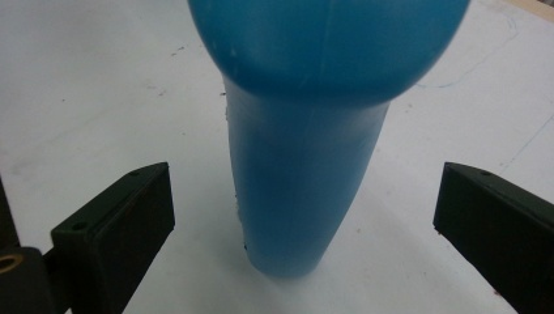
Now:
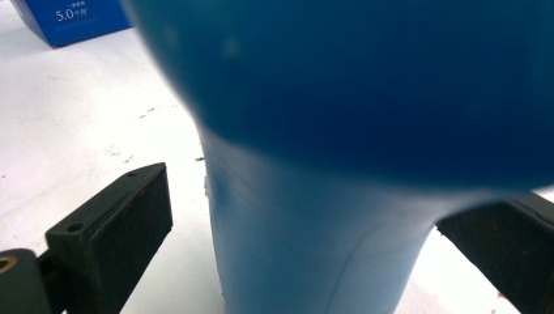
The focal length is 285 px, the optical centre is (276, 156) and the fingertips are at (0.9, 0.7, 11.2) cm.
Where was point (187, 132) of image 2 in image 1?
[212, 71]
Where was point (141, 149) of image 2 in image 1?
[173, 85]
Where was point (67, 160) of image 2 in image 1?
[111, 90]
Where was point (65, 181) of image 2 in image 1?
[112, 107]
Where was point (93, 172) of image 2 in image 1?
[133, 102]
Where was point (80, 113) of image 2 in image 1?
[120, 47]
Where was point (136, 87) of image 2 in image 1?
[169, 24]
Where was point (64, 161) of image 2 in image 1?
[109, 91]
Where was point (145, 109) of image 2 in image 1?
[176, 47]
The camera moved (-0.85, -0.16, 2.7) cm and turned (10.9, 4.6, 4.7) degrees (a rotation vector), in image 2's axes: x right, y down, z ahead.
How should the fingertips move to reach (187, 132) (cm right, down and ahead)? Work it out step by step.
In image 1: (212, 71)
Lens distortion: small
Without the rotation = (212, 71) rotated by (-10.9, -4.6, -4.7) degrees = (186, 133)
Disparity in x = 186 - 187 = -1 px, too small to triangulate
Depth by eye ~ 22.9 cm
Right of the camera = (x - centre x) * depth / focal length = (187 - 276) * 22.9 / 285 = -7.2 cm
Down from the camera = (y - centre y) * depth / focal length = (132 - 156) * 22.9 / 285 = -1.9 cm
Offset = (right, down, depth) - fingertips = (-7.2, -1.9, 22.9) - (0.9, 0.7, 11.2) = (-8.1, -2.6, 11.7) cm
Would closing now pinch that exact spot? no
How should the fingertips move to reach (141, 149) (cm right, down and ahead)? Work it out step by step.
In image 1: (173, 85)
Lens distortion: small
Without the rotation = (173, 85) rotated by (-10.9, -4.6, -4.7) degrees = (146, 149)
Disparity in x = 146 - 141 = 5 px, too small to triangulate
Depth by eye ~ 21.5 cm
Right of the camera = (x - centre x) * depth / focal length = (141 - 276) * 21.5 / 285 = -10.2 cm
Down from the camera = (y - centre y) * depth / focal length = (149 - 156) * 21.5 / 285 = -0.5 cm
Offset = (right, down, depth) - fingertips = (-10.2, -0.5, 21.5) - (0.9, 0.7, 11.2) = (-11.1, -1.2, 10.3) cm
Would closing now pinch that exact spot? no
